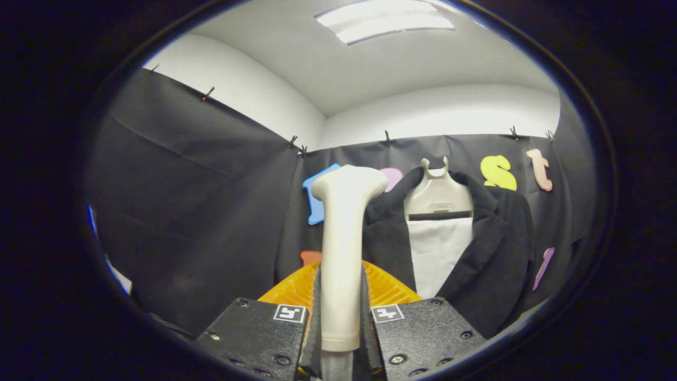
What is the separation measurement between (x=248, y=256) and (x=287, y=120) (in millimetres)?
1496

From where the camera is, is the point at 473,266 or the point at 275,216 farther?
the point at 275,216

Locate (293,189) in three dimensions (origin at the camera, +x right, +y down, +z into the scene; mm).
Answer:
(-284, -16, 952)

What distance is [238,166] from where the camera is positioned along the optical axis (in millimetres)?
641

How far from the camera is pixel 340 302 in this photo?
0.09 m

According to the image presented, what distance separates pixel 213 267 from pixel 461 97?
2.15 metres

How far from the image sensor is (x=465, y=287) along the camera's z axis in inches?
5.84

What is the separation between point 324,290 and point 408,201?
0.24m

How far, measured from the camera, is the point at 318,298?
0.08m

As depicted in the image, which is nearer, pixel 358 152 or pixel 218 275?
pixel 218 275

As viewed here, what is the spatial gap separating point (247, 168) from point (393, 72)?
1.71m

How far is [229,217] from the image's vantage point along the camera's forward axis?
1.933ft

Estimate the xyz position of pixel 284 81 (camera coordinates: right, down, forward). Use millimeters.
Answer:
(-671, -1450, 1457)

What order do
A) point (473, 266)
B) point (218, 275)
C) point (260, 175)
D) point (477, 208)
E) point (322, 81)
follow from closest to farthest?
point (473, 266)
point (477, 208)
point (218, 275)
point (260, 175)
point (322, 81)

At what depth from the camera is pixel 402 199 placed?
0.915ft

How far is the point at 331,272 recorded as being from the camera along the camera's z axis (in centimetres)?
10.3

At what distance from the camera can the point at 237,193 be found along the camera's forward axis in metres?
0.64

